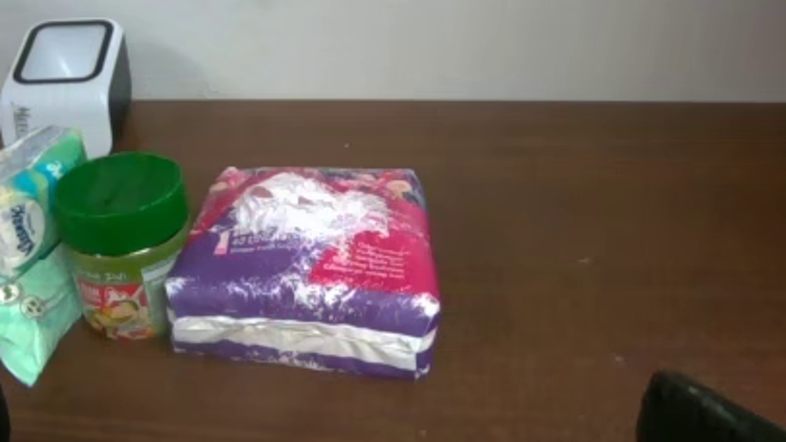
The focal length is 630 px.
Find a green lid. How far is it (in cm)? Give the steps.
Position in the image: (120, 202)
Endpoints: (57, 220), (183, 188)
Size in the image = √((183 − 57)² + (220 − 188)²) = 130 px
True size ≈ 6.2 cm
Depth = focal length × true size ÷ size in the image = 630 × 6.2 ÷ 130 = 30.0 cm
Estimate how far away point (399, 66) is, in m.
0.615
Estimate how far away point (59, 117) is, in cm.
50.3
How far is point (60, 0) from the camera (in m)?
0.600
